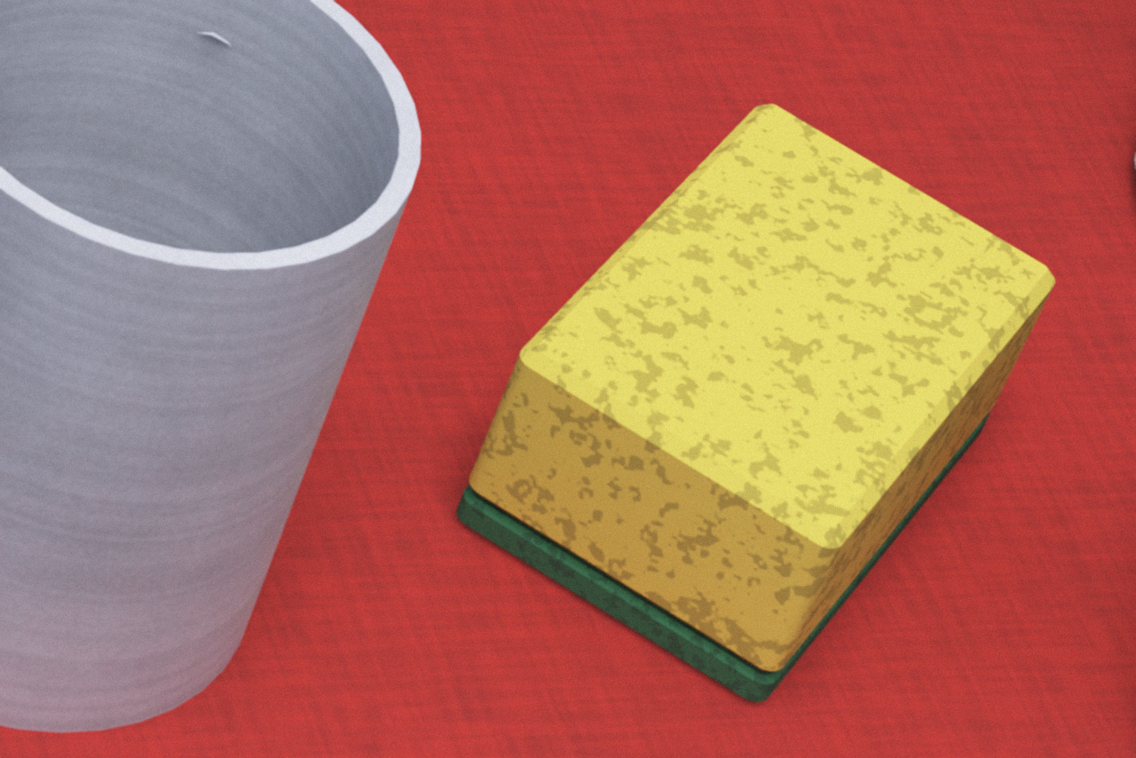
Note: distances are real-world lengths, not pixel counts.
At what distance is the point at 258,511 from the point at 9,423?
1.70 inches

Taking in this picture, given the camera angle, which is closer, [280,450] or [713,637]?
[280,450]

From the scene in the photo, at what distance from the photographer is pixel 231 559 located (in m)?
0.709

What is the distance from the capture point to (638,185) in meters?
0.849

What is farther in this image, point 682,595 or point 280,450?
point 682,595

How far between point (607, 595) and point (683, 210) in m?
0.063

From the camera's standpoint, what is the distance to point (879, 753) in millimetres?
766

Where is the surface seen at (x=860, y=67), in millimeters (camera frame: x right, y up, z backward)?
(52, 55, -891)

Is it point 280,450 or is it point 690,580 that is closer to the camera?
point 280,450

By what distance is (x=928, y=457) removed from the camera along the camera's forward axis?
2.563ft

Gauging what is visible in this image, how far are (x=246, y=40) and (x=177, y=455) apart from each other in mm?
67

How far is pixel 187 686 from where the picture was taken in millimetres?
727

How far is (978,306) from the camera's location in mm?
792

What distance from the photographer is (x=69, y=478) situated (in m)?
0.684

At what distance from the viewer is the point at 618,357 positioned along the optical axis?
29.79 inches

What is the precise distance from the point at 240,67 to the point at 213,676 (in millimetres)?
89

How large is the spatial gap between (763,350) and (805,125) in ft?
0.189

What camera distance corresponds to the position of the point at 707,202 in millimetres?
790

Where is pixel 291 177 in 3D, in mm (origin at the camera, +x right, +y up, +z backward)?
(-39, 29, -722)

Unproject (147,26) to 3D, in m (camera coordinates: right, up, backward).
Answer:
(-0.060, 0.050, -0.717)

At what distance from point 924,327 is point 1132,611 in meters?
0.062
